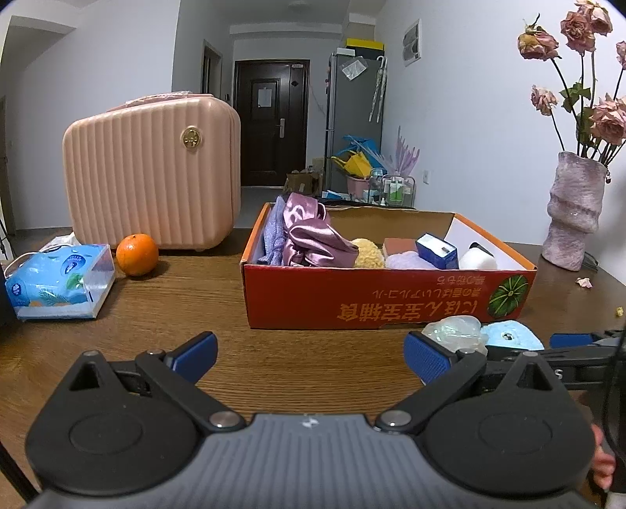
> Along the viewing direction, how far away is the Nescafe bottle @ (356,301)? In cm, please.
I can't answer that: there isn't a Nescafe bottle in the photo.
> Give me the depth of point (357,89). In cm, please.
252.1cm
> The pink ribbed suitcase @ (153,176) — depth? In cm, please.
36.4cm
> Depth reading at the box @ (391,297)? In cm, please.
26.6cm
